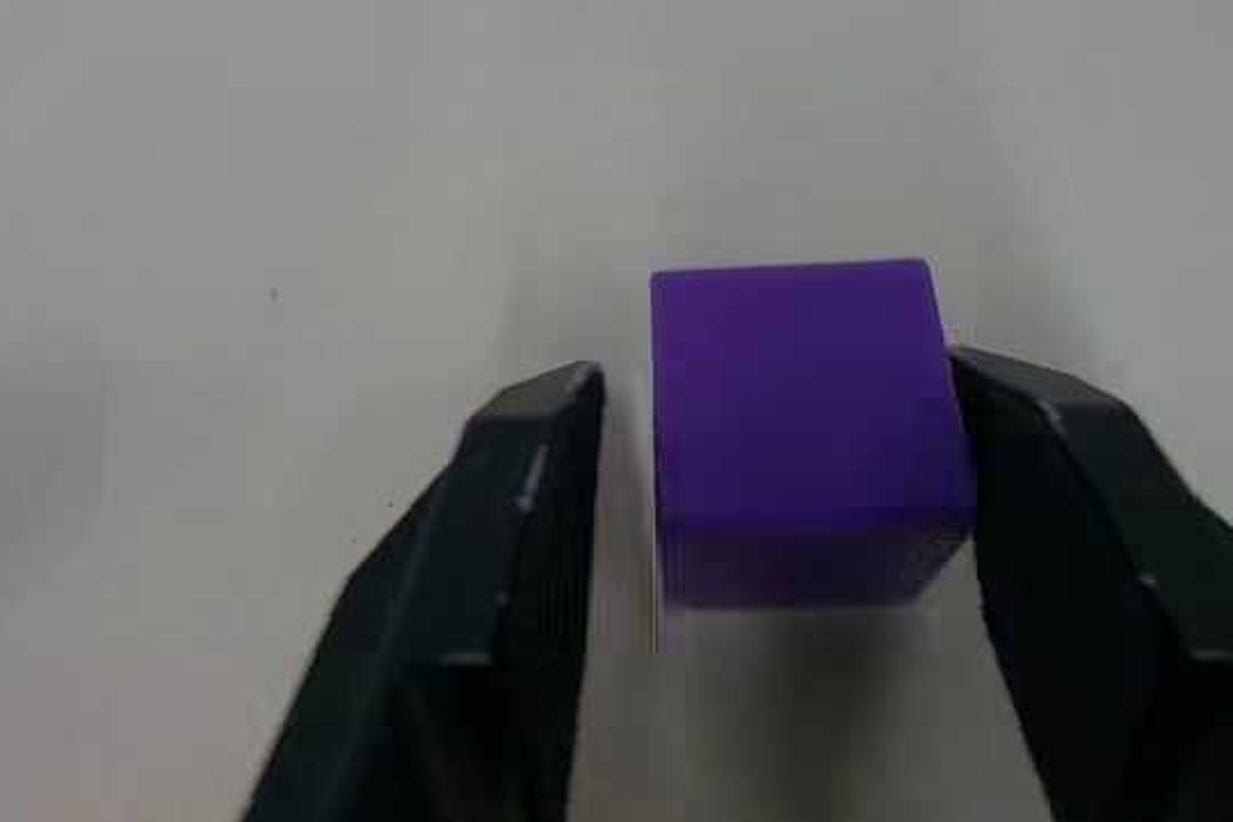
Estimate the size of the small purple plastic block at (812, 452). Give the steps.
Real size ≈ 3.6 cm
Edge pixels: (804, 265), (820, 604)
Size in pixels = √((820 − 804)² + (604 − 265)²) = 339 px
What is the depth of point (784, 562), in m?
0.086
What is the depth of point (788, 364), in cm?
8.7
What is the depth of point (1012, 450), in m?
0.078
